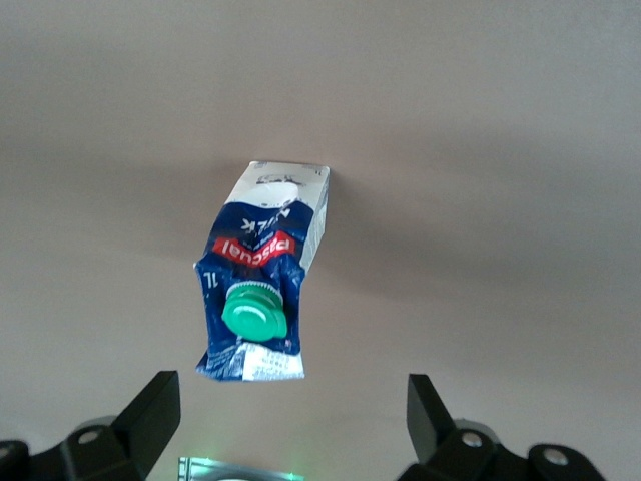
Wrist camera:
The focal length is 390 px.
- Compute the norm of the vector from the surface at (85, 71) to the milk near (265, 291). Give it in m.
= 0.279
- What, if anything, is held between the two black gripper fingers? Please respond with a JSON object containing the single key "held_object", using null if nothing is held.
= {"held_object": null}
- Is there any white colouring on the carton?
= Yes, part of the carton is white.
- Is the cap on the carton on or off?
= On the carton
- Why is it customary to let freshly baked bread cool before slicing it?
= Cooling allows the crumb to set, so that the bread slices cleanly rather than becoming gummy or torn.
